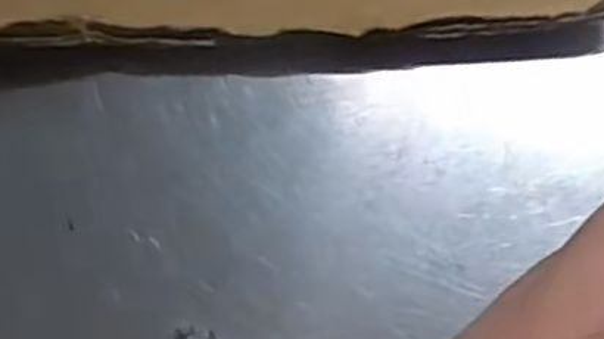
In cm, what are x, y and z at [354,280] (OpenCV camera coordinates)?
(2.7, 5.7, 45.3)

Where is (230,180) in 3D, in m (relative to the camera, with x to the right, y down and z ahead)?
(-0.033, 0.005, 0.425)

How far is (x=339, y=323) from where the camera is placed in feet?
1.47

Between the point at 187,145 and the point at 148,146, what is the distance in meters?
0.02

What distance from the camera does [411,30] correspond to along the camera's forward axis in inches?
7.34

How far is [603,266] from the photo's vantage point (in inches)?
5.34

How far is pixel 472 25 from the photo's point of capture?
0.18 metres

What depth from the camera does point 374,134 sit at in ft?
1.47

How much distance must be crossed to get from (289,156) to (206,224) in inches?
2.07

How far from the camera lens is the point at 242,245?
0.43m

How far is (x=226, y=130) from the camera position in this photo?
0.42 metres

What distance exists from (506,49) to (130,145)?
0.786 ft

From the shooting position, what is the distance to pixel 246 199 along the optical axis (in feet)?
1.41

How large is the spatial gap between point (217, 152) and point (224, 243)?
0.142 ft

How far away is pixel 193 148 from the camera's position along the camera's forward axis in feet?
1.36

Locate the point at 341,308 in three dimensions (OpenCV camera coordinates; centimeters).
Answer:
(2.0, 7.1, 45.1)

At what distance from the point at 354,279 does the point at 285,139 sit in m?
0.08
